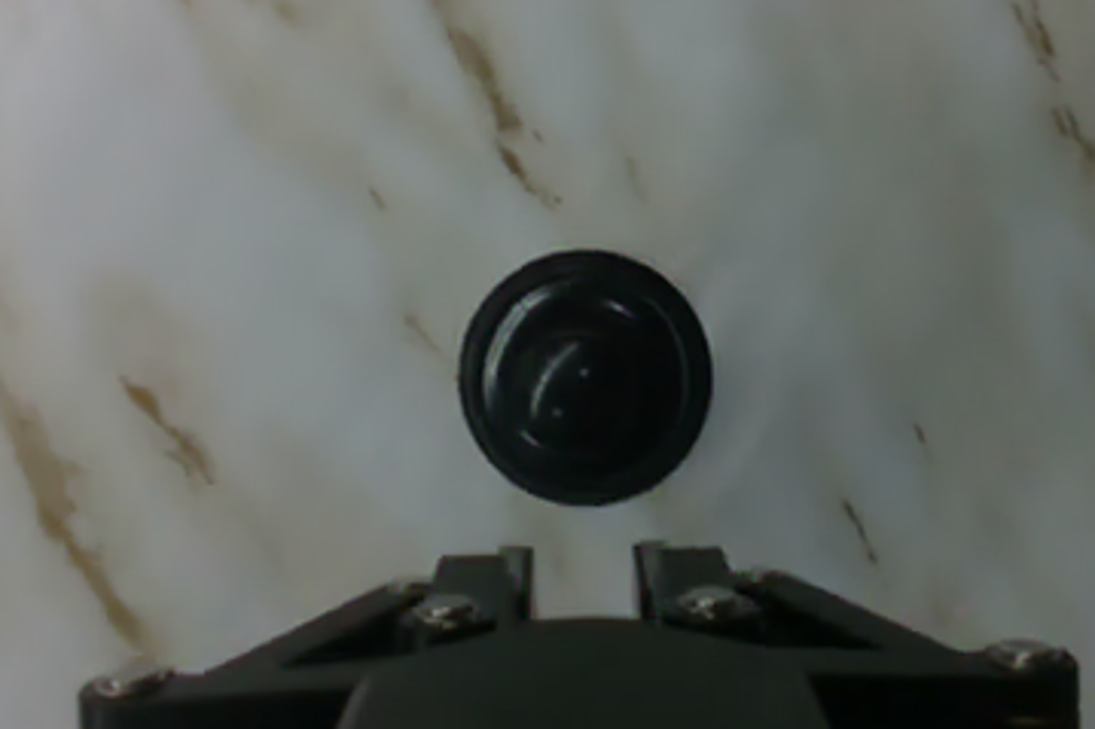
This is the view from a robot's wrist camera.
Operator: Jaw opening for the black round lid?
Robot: 0.062 meters
